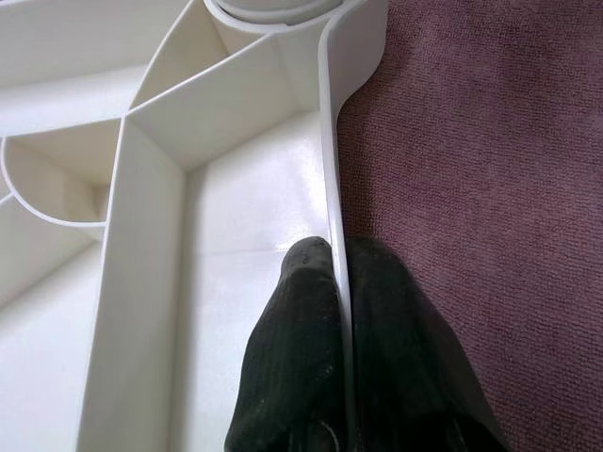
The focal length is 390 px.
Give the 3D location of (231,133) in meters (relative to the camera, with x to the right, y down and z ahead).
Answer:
(-0.028, -0.036, 0.148)

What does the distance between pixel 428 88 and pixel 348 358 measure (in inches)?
4.97

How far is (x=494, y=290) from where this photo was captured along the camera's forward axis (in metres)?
0.119

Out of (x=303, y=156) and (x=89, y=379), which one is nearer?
(x=89, y=379)

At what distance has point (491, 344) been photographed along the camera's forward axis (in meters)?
0.113

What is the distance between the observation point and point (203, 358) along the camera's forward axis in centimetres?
12.7

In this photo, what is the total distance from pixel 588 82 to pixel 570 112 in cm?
1.5

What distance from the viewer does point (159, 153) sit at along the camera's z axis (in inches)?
5.75

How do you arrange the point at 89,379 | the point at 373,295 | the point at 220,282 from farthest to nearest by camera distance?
1. the point at 220,282
2. the point at 89,379
3. the point at 373,295

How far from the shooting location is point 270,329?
0.210 ft

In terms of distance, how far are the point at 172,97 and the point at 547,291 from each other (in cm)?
13.4

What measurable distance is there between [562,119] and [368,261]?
11.0 centimetres

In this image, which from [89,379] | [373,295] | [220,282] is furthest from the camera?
[220,282]

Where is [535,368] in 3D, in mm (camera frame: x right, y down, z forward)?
(65, 40, 108)

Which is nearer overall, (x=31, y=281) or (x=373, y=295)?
(x=373, y=295)

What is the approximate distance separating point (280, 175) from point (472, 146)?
72 mm

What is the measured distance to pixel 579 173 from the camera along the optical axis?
0.127m

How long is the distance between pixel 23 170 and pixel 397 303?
151 mm

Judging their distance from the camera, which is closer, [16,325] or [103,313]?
[103,313]

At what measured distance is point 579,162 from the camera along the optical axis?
0.421 ft

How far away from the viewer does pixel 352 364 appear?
0.064 meters

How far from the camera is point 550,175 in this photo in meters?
0.129

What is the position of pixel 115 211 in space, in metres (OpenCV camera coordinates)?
(-0.060, -0.005, 0.122)
